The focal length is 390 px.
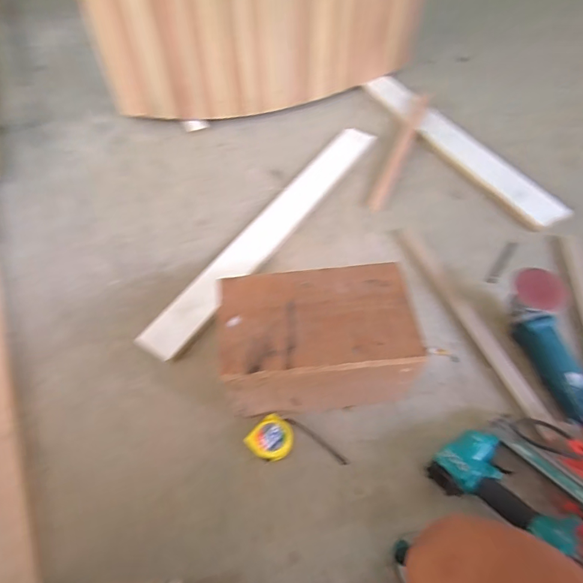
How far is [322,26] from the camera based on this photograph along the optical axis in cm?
120.5

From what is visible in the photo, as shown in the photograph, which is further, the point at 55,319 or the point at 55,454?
the point at 55,319

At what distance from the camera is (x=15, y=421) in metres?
0.69

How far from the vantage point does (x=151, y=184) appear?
1108 mm

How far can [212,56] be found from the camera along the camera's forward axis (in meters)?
1.14

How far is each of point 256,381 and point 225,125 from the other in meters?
1.01

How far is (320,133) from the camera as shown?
4.098ft

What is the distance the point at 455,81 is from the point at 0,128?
159.4 centimetres

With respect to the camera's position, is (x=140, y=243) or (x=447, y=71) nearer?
(x=140, y=243)

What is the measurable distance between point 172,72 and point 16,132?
54.7 centimetres

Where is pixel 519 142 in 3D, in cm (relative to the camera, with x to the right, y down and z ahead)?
(77.5, -50.5, 137.0)

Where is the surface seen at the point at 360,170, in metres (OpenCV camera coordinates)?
(0.191, -0.331, 1.103)

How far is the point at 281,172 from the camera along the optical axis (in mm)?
1133

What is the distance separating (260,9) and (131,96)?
1.487 ft

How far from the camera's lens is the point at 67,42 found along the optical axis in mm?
1586

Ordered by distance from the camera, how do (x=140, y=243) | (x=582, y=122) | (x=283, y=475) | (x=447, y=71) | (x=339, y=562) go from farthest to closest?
(x=447, y=71) → (x=582, y=122) → (x=140, y=243) → (x=283, y=475) → (x=339, y=562)

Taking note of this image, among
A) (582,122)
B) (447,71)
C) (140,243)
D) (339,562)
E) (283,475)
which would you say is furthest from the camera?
(447,71)

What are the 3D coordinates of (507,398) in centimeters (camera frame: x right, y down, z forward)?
(39.5, 19.7, 70.9)

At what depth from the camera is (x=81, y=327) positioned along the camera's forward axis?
819 millimetres

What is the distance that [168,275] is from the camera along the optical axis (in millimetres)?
898

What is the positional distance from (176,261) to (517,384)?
2.486 feet

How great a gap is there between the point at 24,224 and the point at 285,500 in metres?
0.95

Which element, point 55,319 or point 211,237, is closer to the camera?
point 55,319
